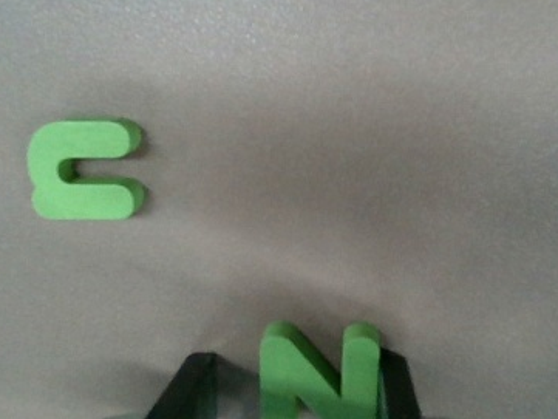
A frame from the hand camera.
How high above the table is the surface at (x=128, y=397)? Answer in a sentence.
Relative to the table, the height of the surface at (x=128, y=397) is 0 in.
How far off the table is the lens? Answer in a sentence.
The camera is 6 in above the table.
